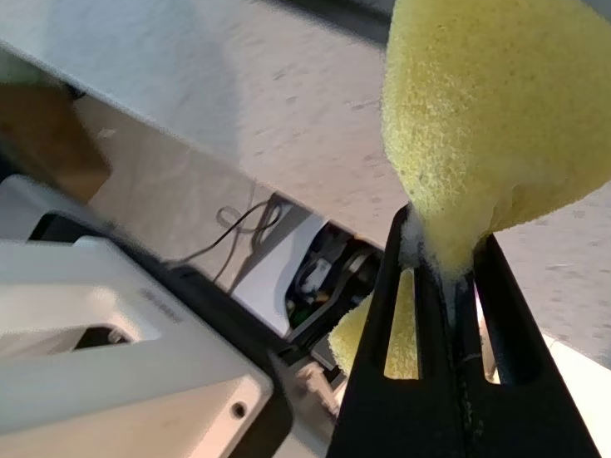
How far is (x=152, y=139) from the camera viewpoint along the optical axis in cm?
164.6

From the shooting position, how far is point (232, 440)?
0.387m

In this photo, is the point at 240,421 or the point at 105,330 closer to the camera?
the point at 240,421

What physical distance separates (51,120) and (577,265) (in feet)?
5.432

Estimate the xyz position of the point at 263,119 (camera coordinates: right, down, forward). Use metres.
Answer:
(-0.023, -0.065, 0.329)

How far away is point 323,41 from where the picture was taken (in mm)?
299

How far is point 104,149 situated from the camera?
173.4 cm

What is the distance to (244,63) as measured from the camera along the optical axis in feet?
1.077

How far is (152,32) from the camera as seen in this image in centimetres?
36.1

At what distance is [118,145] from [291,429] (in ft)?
4.903

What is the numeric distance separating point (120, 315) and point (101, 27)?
196mm

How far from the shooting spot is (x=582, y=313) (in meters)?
0.248

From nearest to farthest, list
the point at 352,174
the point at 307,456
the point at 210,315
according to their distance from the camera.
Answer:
the point at 352,174
the point at 307,456
the point at 210,315

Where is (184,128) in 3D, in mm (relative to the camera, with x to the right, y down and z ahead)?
(-75, -64, 361)

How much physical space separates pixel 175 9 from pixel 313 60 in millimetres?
103

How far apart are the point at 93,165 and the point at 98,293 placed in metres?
1.375

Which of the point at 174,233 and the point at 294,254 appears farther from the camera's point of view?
the point at 174,233

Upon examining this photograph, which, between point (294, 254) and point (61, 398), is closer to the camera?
point (61, 398)

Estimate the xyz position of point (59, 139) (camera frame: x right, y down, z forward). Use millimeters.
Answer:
(-679, -250, 1629)

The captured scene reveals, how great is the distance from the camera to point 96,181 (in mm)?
1693

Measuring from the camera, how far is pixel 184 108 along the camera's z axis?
1.178 feet

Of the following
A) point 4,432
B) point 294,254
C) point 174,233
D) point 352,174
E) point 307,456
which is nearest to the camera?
point 4,432

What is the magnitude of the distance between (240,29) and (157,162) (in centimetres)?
137.1
